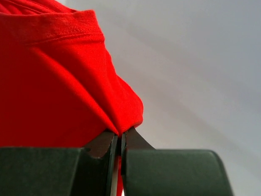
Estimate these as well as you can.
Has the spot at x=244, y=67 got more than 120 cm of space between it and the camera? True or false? false
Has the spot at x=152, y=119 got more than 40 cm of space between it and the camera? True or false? true
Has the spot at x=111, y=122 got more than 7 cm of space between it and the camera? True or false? true
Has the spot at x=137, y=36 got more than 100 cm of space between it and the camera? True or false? false
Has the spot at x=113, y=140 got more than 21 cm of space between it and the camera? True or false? false
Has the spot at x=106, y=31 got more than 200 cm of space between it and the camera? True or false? false
